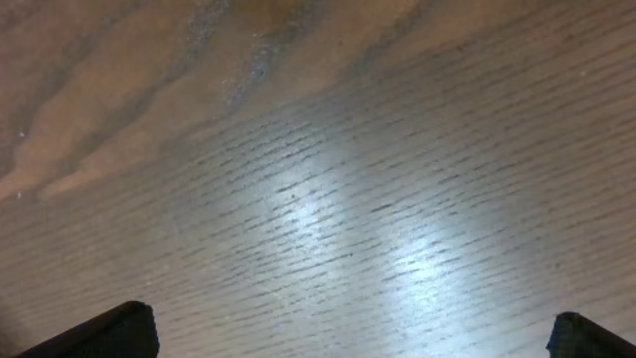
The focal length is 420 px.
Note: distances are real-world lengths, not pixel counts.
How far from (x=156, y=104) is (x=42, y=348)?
0.104 meters

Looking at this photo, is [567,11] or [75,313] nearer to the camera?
[567,11]

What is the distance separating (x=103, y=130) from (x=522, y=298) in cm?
18.7

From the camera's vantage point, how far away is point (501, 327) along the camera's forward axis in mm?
185

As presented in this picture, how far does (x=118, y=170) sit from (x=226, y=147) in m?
0.049

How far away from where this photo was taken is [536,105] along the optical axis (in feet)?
0.456

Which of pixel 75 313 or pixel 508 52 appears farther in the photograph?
pixel 75 313

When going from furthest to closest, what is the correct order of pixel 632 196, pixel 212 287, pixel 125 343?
1. pixel 212 287
2. pixel 632 196
3. pixel 125 343

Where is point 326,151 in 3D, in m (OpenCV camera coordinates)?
(0.004, -0.010, 0.159)

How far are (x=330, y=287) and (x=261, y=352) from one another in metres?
0.059

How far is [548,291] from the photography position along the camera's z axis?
0.172 metres

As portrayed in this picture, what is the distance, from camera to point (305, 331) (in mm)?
204

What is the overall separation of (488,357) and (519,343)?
17 mm

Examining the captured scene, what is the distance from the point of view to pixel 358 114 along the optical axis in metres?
0.151

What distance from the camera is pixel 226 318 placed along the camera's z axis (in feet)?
0.685

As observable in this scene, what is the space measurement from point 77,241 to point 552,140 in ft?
0.675

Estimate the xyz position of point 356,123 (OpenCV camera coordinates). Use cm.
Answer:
(1.4, -2.0, 15.3)

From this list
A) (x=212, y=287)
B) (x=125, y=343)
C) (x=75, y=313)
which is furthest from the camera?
(x=75, y=313)

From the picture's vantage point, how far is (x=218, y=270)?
0.195m

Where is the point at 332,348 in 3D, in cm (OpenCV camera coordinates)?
(0.8, 8.4, 20.7)

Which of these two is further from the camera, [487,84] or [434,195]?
[434,195]

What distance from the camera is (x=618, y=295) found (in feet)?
0.548

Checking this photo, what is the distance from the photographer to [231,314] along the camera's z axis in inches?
8.14
